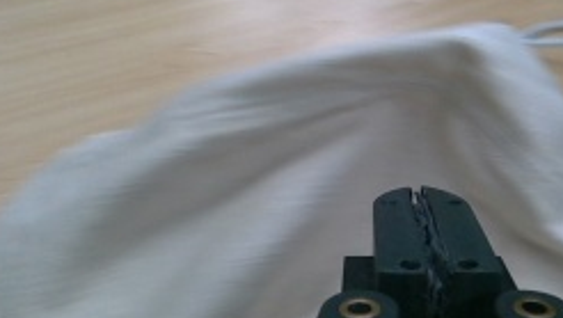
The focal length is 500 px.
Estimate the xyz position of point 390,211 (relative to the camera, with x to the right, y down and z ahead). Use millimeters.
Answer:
(22, 11, 97)

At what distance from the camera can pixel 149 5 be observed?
0.400 metres

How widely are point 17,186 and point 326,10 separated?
24.3cm

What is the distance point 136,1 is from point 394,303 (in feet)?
1.254

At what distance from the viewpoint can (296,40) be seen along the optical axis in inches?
14.39

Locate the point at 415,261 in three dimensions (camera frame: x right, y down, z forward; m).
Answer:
(0.022, 0.017, 0.079)

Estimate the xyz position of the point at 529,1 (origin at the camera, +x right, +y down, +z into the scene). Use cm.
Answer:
(21.1, -13.5, 40.5)

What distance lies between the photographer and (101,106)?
31.7 centimetres

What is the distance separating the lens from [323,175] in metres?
0.175

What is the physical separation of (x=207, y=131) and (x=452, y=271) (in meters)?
0.110

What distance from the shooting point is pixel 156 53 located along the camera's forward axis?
0.355 metres

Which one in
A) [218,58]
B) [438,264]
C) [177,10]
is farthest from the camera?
[177,10]

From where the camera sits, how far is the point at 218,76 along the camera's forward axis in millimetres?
336

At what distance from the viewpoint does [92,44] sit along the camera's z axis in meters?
0.363

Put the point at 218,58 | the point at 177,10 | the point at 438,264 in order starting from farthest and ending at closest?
the point at 177,10 > the point at 218,58 > the point at 438,264

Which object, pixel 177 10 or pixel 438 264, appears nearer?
pixel 438 264

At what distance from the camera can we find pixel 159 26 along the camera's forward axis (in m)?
0.379

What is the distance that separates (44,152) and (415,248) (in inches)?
10.08

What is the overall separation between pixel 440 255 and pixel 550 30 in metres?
0.365

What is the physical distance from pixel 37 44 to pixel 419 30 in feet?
0.865

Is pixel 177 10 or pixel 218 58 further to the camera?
pixel 177 10

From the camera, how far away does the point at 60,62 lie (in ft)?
1.146
